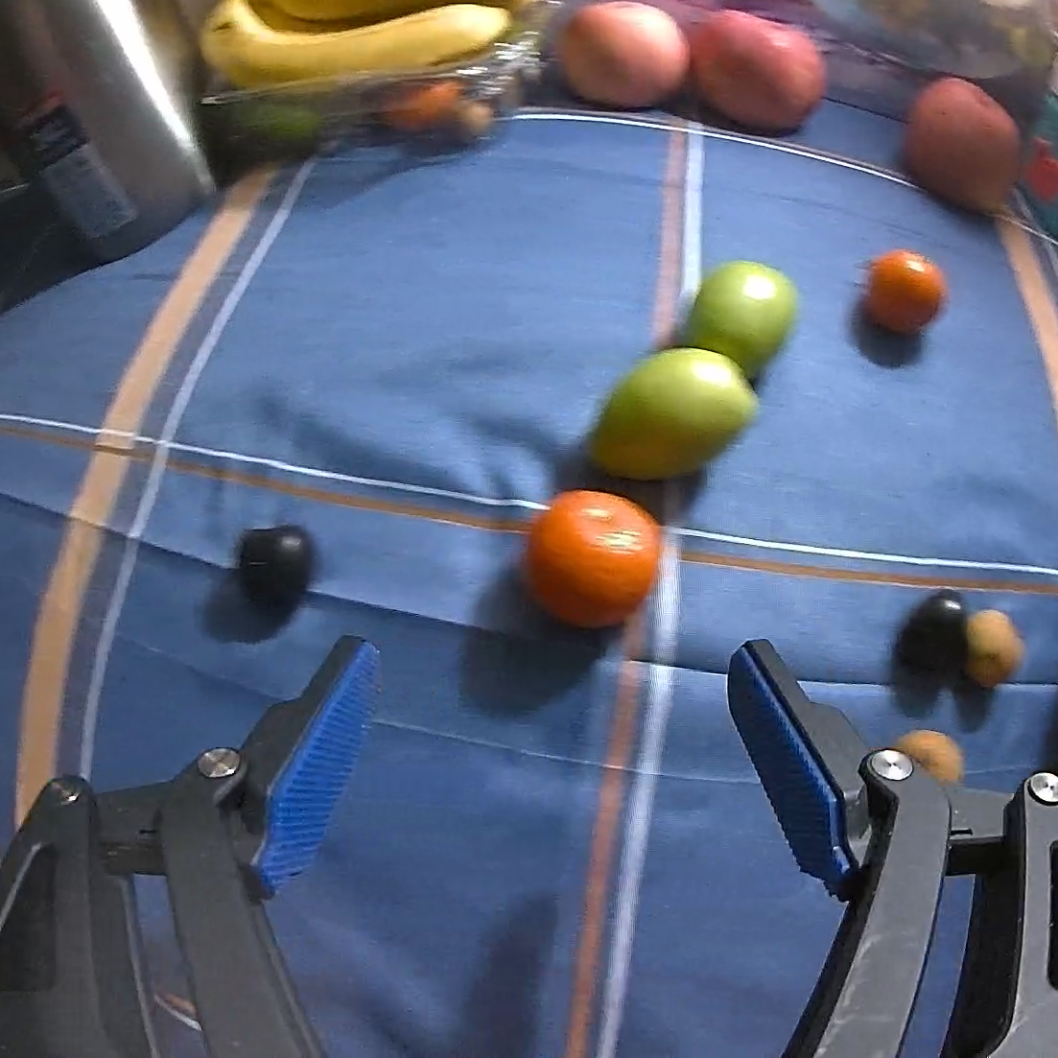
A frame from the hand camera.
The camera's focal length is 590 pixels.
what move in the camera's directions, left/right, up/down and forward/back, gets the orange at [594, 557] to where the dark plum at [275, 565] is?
95 mm to the left, 5 mm down, 12 mm forward
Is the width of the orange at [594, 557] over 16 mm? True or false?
true
